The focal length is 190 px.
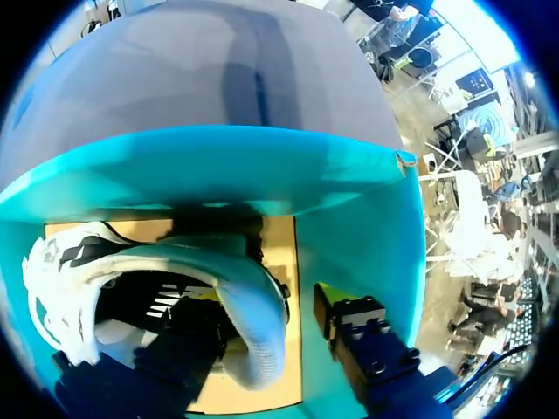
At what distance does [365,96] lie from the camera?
0.258 meters

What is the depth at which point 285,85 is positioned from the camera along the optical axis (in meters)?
0.211

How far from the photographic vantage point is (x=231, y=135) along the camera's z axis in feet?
0.135

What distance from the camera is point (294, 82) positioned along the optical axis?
8.51 inches

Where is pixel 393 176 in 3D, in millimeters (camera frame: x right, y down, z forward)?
(47, -15, 64)

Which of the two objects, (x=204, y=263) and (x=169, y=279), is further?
(x=169, y=279)

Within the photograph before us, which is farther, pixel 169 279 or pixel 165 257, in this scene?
pixel 169 279

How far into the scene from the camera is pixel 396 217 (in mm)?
67

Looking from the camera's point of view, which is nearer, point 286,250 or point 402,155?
point 402,155

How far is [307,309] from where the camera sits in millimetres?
164

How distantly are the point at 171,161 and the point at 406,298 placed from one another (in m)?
0.101

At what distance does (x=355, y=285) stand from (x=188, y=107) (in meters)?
0.238

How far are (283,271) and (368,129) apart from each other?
0.799ft

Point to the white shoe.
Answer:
(263, 324)

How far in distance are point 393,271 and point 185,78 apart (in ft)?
0.950

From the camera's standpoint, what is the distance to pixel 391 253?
7.1cm

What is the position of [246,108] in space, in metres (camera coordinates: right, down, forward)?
(-0.037, -0.125, 0.192)

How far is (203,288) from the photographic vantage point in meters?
0.119
